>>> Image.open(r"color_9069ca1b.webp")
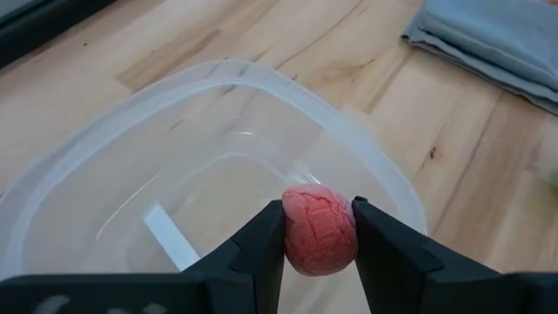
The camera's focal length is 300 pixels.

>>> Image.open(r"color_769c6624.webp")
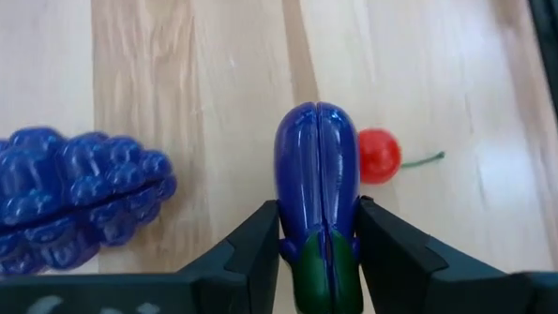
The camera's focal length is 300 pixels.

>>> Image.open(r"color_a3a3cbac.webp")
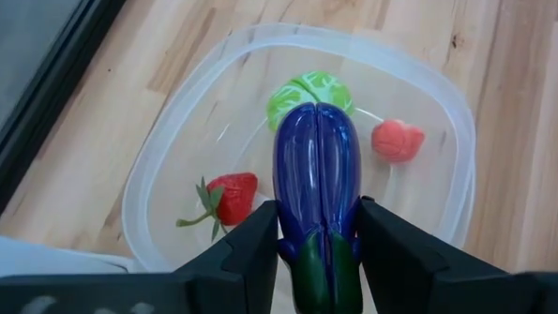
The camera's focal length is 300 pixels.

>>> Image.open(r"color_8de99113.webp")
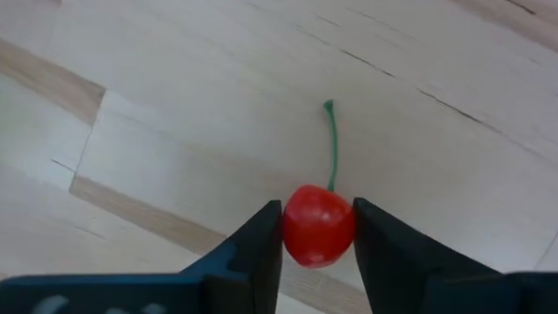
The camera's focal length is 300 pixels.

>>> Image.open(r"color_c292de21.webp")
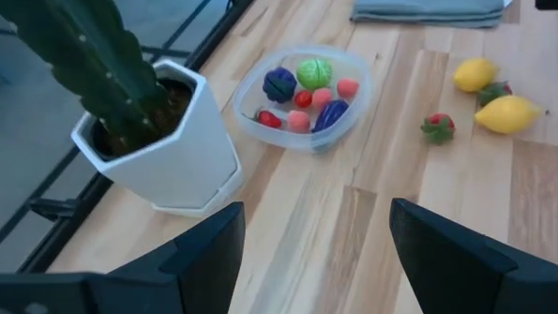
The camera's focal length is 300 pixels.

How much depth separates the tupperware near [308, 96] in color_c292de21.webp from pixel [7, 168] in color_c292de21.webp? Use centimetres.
143.1 centimeters
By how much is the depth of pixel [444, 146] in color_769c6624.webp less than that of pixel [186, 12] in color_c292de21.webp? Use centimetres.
231.9 centimeters
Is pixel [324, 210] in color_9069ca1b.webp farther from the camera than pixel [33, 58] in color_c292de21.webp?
no
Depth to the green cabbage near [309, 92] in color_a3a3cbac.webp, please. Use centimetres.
16.9 centimeters
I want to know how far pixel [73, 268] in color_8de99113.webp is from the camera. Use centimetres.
12.3 centimeters
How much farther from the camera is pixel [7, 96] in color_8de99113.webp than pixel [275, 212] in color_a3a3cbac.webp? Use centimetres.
2.4 centimeters
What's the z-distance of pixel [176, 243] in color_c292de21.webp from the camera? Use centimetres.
7.3 centimeters
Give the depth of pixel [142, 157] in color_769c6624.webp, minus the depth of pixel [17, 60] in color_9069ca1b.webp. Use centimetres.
-13.3 centimeters
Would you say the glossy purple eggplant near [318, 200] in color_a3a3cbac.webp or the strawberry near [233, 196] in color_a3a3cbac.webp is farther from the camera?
the strawberry
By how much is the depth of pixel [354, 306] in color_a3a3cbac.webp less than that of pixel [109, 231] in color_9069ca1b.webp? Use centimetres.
9.2 centimeters
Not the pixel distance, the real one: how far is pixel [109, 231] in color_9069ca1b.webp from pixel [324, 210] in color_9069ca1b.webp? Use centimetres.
14.1 centimeters
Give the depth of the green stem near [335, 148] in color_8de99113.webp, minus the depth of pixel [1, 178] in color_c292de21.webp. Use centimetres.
-170.9 centimeters
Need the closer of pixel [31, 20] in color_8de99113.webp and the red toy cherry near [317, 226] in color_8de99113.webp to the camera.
the red toy cherry near [317, 226] in color_8de99113.webp
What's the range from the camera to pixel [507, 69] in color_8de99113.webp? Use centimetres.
10.2 centimeters
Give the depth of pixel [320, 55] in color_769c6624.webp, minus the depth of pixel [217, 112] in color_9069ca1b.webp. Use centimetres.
-7.0 centimeters
